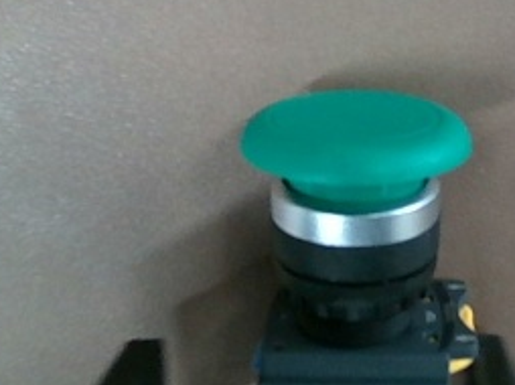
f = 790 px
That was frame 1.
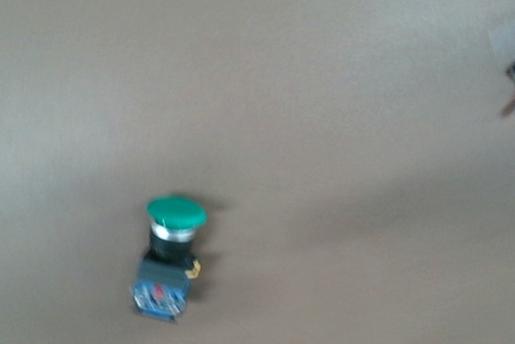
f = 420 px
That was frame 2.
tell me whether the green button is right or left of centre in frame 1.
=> right
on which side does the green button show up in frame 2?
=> left
